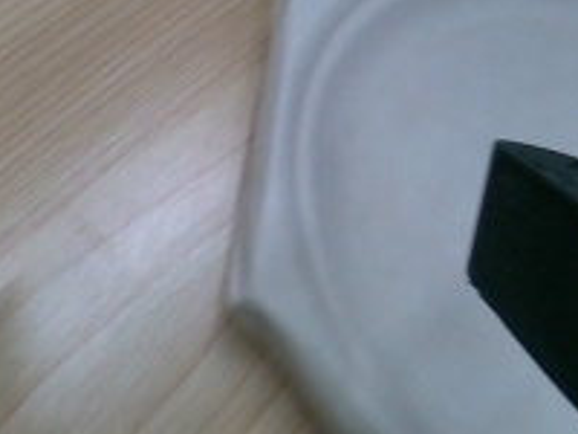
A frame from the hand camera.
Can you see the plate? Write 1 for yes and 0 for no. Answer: 1
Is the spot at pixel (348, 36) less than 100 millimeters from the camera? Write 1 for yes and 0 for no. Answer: 0
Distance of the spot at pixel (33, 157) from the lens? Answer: 133 millimeters.
